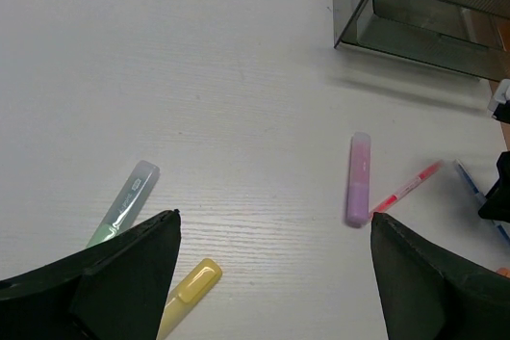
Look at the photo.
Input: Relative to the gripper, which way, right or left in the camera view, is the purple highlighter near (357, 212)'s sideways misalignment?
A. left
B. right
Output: B. right
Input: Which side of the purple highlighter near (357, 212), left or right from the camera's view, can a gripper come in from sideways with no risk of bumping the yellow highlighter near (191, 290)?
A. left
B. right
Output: B. right
